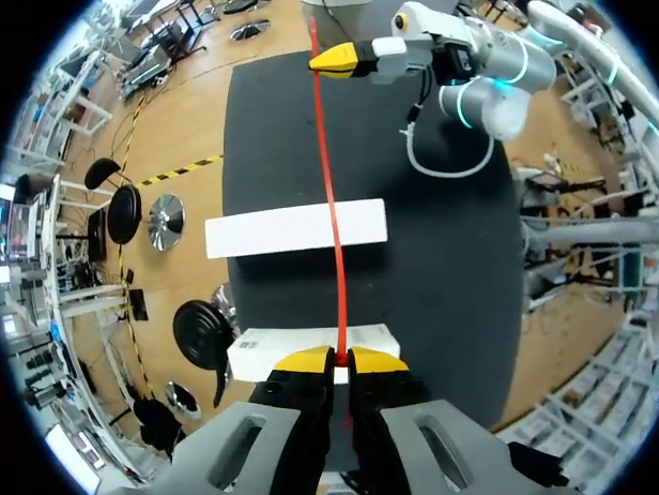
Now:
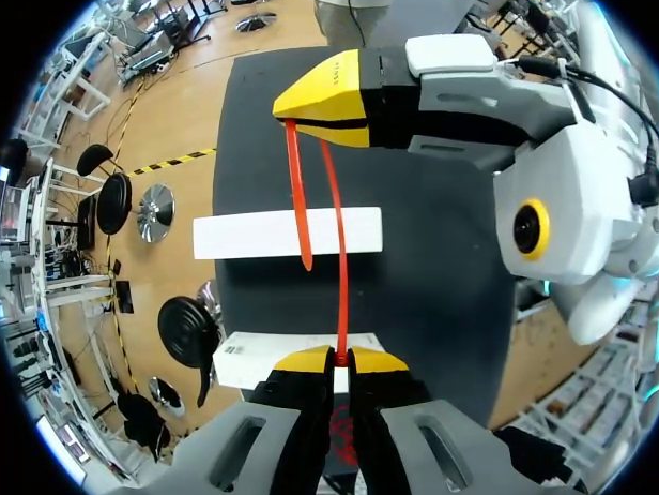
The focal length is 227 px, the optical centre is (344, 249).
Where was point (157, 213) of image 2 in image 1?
[168, 222]
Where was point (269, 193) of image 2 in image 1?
[277, 192]
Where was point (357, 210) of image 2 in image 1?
[360, 203]
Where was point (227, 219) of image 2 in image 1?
[238, 218]
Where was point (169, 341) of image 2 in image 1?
[185, 344]
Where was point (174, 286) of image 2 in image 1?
[188, 291]
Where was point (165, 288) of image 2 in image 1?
[179, 294]
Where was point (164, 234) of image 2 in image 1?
[175, 241]
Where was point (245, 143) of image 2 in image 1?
[251, 146]
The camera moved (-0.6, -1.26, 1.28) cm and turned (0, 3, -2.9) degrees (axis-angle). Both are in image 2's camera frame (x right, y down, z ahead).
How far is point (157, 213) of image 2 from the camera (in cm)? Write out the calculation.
Match in image 1: (168, 222)
Lens distortion: too large to triangulate
Depth ≈ 107.2 cm
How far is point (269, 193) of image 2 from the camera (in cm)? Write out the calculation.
Match in image 1: (277, 192)
Lens distortion: small
Without the rotation = (277, 192) rotated by (0, -3, 2.9) degrees = (267, 187)
Shift in y = 187 - 193 = -6 px, too small to triangulate
Depth ≈ 39.9 cm
